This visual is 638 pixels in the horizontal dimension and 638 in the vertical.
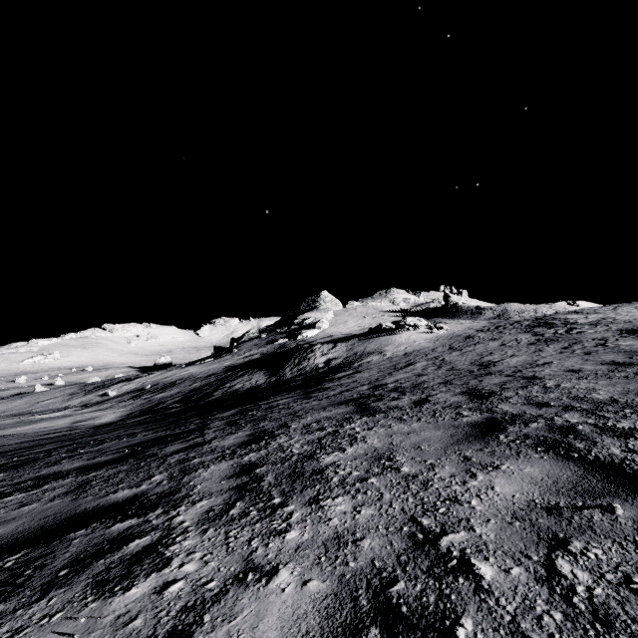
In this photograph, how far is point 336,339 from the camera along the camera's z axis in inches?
1284

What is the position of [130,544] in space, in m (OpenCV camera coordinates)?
(-1.22, 1.46, 2.06)

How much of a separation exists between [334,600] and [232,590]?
505 mm

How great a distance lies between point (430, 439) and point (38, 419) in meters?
31.8

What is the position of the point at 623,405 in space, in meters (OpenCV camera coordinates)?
(3.78, 1.07, 3.96)

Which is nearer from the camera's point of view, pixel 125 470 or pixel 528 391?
pixel 125 470

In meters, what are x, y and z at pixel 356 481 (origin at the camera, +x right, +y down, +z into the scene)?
(0.31, 1.34, 2.63)

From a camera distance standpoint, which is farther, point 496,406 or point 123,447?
point 123,447

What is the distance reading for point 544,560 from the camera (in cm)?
148

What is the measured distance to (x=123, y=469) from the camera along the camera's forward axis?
4133 millimetres

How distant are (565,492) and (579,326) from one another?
860 inches

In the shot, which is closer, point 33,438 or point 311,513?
point 311,513

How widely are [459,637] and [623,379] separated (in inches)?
261

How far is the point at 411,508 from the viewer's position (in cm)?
209

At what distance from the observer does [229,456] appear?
3953 millimetres

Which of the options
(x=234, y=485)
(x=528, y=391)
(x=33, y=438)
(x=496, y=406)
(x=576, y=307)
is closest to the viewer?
(x=234, y=485)

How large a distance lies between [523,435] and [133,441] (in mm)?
6939

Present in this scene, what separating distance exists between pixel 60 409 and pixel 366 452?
36.6 meters

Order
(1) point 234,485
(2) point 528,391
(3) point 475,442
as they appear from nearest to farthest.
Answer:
(1) point 234,485, (3) point 475,442, (2) point 528,391

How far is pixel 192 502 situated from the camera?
2.62 m

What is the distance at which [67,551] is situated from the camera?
2076mm

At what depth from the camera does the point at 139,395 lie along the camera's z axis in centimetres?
2941

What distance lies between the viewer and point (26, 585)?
1.76 m
